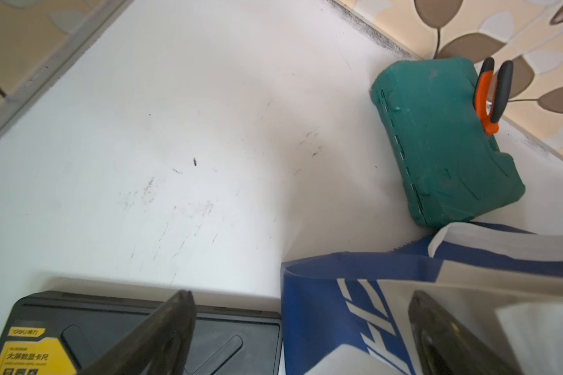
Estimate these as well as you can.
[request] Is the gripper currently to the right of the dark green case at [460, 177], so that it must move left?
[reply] no
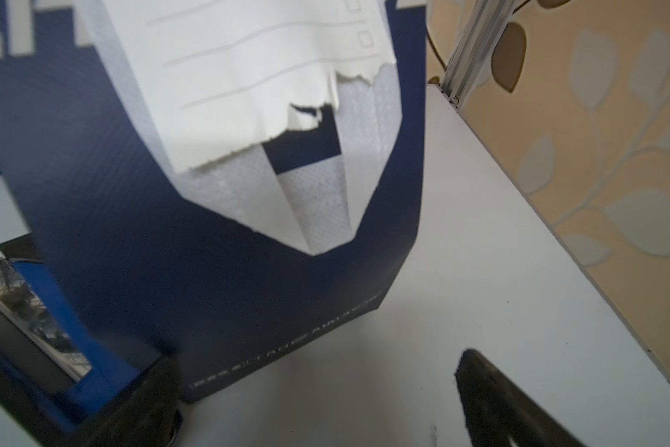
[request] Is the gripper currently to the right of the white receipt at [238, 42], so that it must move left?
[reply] yes
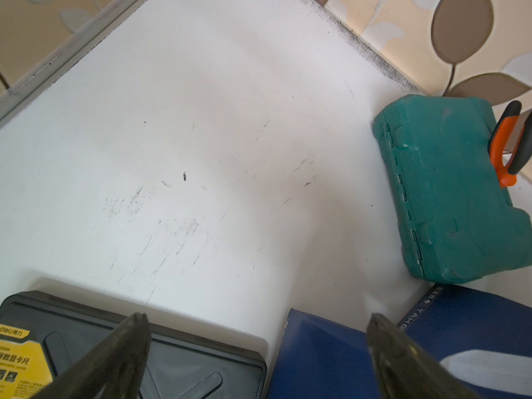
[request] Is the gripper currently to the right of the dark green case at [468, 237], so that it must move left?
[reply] no
